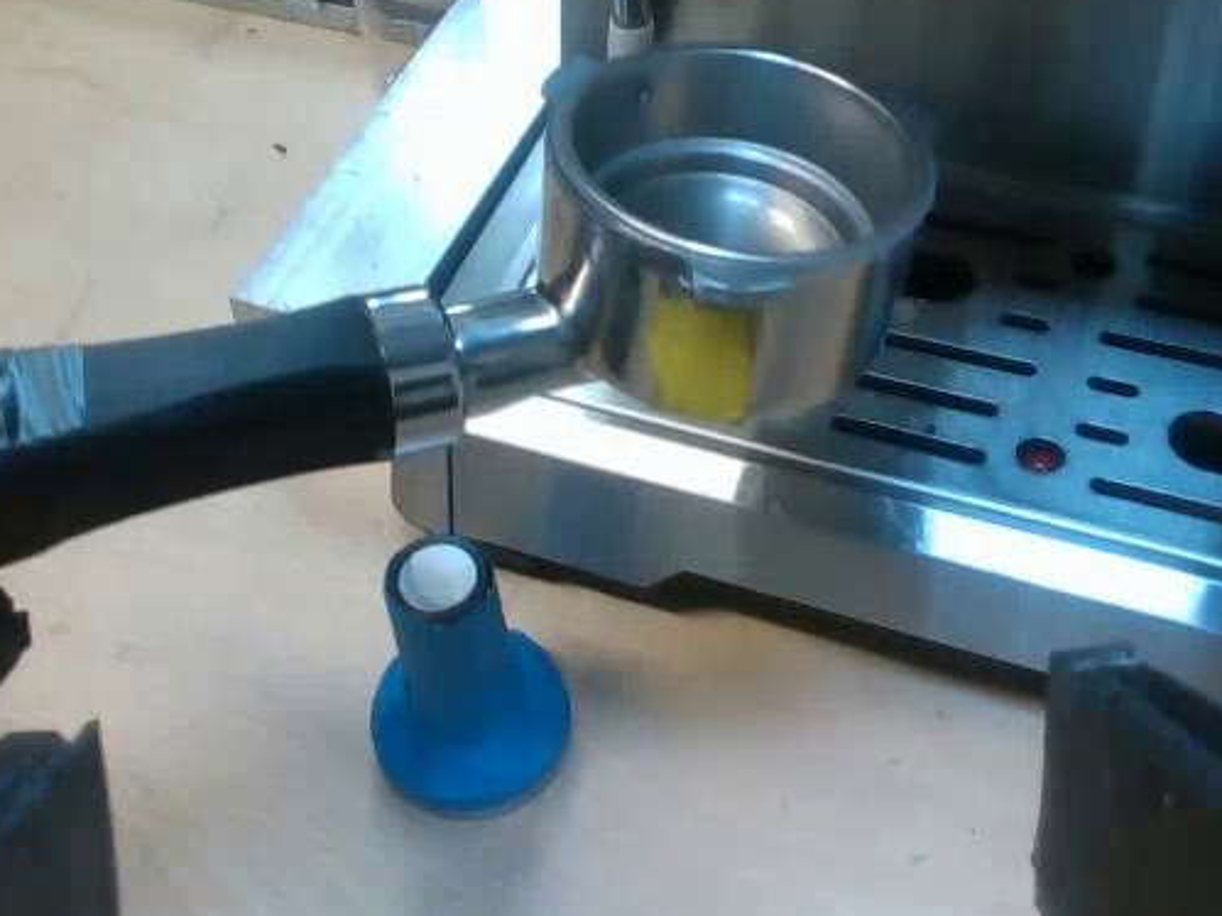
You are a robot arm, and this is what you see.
For my lab report, what is the width of the blue tamper? Reply in plain English.
Answer: Side to side, the width of the blue tamper is about 0.046 m.
Straight-line distance, the blue tamper at pixel [466, 694] to the espresso machine at pixel [1110, 20]? Reply in plain English.
Answer: As the crow flies, the blue tamper to the espresso machine is 0.227 m.
